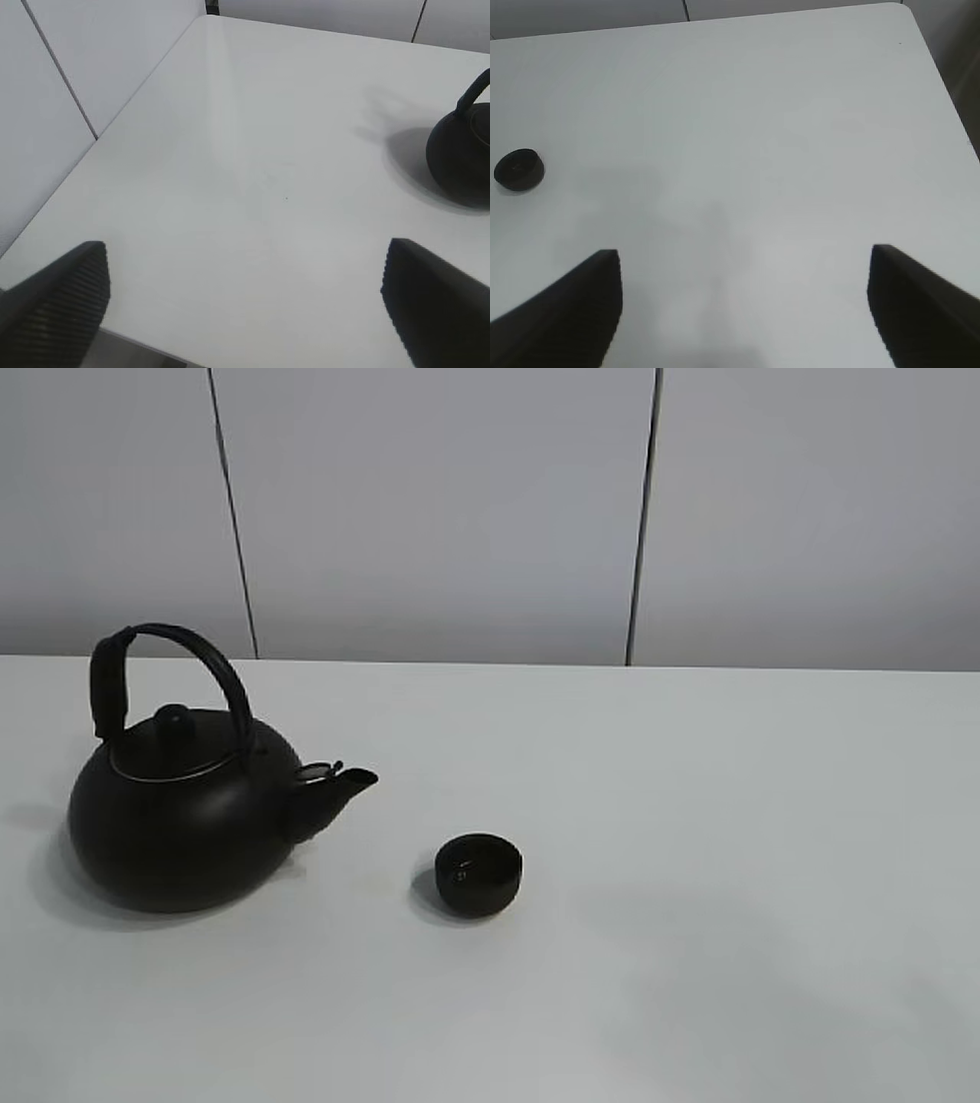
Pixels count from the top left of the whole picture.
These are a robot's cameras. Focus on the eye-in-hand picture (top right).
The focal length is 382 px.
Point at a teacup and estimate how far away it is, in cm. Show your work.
Position in the image: (519, 170)
Edges: (509, 152), (528, 190)
Span in the image = √((528 − 509)² + (190 − 152)²) = 42 px
Physical span ≈ 5.0 cm
Depth = focal length × physical span / span in the image = 382 × 5.0 / 42 = 45.5 cm
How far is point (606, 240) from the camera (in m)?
0.39
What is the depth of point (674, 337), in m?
0.33
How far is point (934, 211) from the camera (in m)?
0.38
